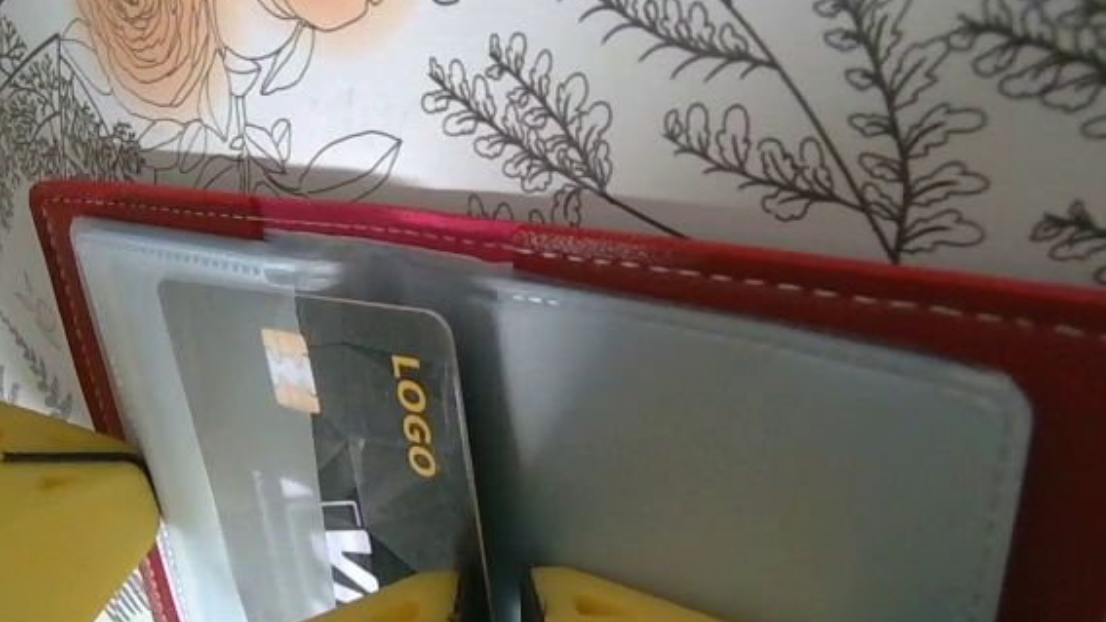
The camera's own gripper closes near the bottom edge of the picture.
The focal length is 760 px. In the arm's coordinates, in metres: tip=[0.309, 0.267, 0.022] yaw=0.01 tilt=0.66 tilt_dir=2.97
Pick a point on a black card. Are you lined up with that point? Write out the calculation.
Black card: at (375, 429)
Where the gripper would land if lowered vertically: (506, 594)
Gap right in the picture ≈ -0.017 m
Gap up in the picture ≈ 0.020 m
Picture right, in the arm's axes = (cos(yaw), sin(yaw)) = (cos(0.01), sin(0.01)) = (1.000, 0.010)
Picture up, in the arm's axes = (-sin(yaw), cos(yaw)) = (-0.010, 1.000)
Move = gap right × picture right + gap up × picture up = -0.017 × (1.000, 0.010) + 0.020 × (-0.010, 1.000) = (-0.017, 0.020) m
Goal = tip + move = (0.309, 0.267) + (-0.017, 0.020) = (0.292, 0.287) m
Distance to move = √((-0.017)² + 0.020²) = 0.026 m
Lined up (within 0.02 m)? 0.026 ≥ 0.02, so no
